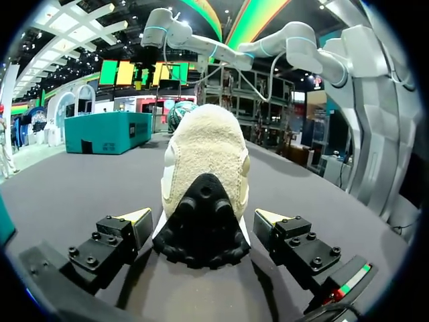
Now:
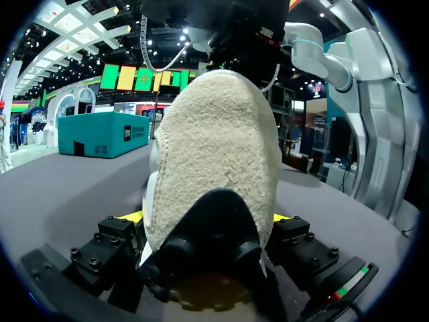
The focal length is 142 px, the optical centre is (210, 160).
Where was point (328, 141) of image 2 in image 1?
[327, 134]
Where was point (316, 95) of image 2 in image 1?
[317, 87]
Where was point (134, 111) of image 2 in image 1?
[134, 105]
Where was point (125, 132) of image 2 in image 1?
[130, 129]
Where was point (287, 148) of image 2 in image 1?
[287, 139]
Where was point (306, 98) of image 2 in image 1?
[307, 90]
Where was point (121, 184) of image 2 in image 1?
[132, 177]
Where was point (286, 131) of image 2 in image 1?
[286, 122]
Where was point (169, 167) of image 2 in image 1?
[180, 164]
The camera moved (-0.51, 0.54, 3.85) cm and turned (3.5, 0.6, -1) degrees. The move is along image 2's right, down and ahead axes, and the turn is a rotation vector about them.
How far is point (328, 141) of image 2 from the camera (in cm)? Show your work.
Same point in image 1: (327, 134)
Lens distortion: too large to triangulate
Depth by eye ≈ 144.9 cm
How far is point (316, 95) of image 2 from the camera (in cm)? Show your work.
Same point in image 1: (317, 87)
Lens distortion: too large to triangulate
Depth by eye ≈ 308.9 cm
